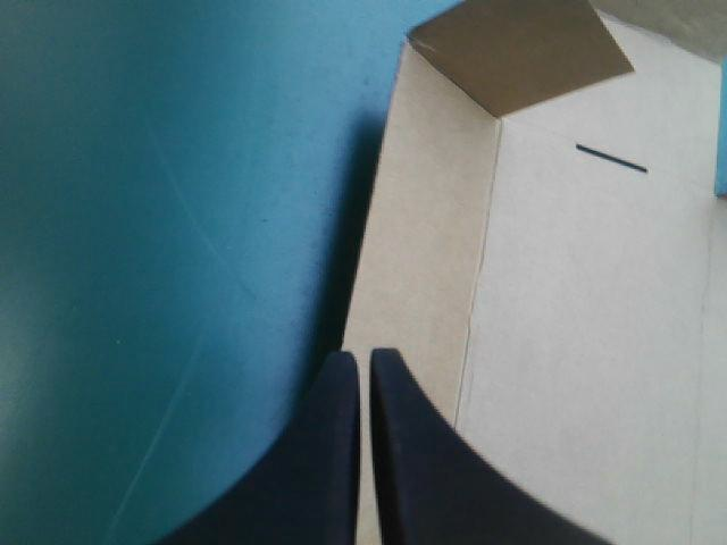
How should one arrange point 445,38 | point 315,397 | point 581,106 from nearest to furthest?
point 315,397, point 445,38, point 581,106

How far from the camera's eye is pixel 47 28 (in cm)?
30.8

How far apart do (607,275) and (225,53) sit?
0.29 metres

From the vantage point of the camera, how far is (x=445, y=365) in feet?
1.10

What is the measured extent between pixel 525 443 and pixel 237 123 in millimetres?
260

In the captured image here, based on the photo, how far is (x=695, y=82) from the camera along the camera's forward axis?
436 mm

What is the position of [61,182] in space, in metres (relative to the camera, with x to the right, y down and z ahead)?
(-0.155, -0.033, 0.296)

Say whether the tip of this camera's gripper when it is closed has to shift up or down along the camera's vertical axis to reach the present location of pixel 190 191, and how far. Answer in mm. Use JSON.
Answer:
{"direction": "up", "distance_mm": 61}

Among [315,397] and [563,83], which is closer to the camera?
[315,397]

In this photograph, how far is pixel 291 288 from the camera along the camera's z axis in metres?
0.32

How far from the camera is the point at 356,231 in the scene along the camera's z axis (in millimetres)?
337

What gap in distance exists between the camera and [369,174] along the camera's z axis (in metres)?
0.35

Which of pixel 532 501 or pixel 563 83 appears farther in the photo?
pixel 563 83

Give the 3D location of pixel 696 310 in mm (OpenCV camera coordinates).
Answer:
(238, 47, 401)

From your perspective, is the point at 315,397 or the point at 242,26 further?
the point at 242,26

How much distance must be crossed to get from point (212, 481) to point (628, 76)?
39.1cm

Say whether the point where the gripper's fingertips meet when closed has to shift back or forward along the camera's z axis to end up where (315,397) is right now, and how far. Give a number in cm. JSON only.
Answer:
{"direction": "back", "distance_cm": 2.5}

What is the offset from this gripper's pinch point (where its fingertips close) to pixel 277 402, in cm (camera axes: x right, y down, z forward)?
(-4.6, 5.5, 18.9)

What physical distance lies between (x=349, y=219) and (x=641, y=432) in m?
0.24

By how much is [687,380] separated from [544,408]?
114 mm

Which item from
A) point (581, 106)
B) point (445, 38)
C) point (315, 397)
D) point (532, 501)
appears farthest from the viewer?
point (581, 106)

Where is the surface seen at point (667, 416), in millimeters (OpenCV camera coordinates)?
(206, 115, 379)

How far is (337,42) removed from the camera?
14.10 inches

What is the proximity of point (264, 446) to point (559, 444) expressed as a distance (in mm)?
184

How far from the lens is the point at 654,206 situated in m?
0.41

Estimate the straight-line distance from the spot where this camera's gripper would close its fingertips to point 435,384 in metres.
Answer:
0.22

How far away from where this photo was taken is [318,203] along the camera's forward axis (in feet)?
1.10
